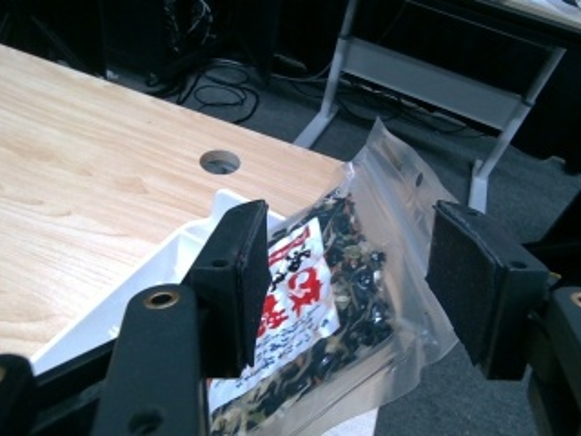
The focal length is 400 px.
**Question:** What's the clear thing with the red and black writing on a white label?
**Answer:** A plastic bag of dark dried food

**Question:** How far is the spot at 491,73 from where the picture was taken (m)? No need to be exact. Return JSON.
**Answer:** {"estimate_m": 1.5}

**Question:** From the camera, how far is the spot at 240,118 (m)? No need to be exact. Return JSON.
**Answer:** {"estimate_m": 1.7}

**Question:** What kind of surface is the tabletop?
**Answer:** It's a light wood-grain tabletop with a round hole in it.

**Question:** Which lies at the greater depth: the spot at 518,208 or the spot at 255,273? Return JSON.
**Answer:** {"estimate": "spot at 518,208"}

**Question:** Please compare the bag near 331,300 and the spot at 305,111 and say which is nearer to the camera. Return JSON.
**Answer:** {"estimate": "bag near 331,300"}

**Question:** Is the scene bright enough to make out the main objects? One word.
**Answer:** Yes

